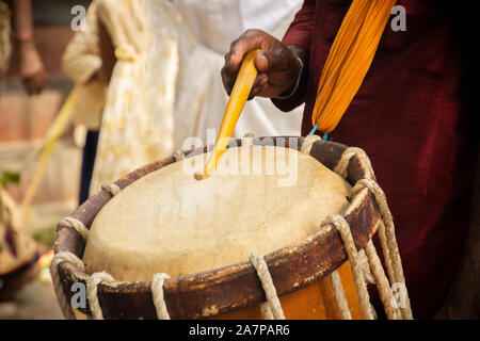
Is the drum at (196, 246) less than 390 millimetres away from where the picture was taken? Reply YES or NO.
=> NO.
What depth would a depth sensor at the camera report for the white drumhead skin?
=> The camera is separated from the white drumhead skin by 965 millimetres.
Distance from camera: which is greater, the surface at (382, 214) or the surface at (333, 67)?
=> In this photo, of the surface at (382, 214) and the surface at (333, 67), the more distant one is the surface at (333, 67).
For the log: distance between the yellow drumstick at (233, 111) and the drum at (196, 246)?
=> The direct distance between the yellow drumstick at (233, 111) and the drum at (196, 246) works out to 214 millimetres.
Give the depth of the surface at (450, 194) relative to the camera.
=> The distance from the camera to the surface at (450, 194) is 1208 millimetres.
